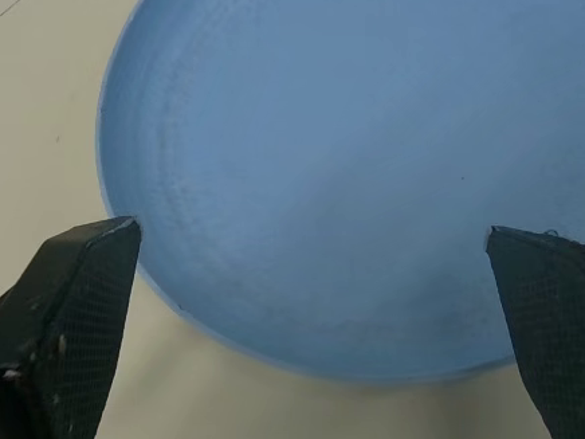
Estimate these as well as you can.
**So is the blue plate at (413, 116) further from the camera than 12 cm, would you say?**
Yes.

**How far away from the viewer does the spot at (214, 435) sit?**
15.9 cm.

**What's the as-the-crow-flies distance from the blue plate at (413, 116) to the spot at (396, 380)?**
8.4 cm.

**Please tell me the depth of the spot at (183, 375) as seen from the camera.**
17.3 cm.

**what is distance of the spot at (384, 310) to the camera**
15.2 cm.

**Tell which is farther away: the spot at (396, 380) or the spot at (315, 98).**
The spot at (315, 98).

**What distance is there between the spot at (214, 435) and the spot at (183, 375)?**
2.4 cm.

**Please report how much more distance separates the camera from the spot at (358, 101) than from the spot at (444, 345).**
4.1 cm.

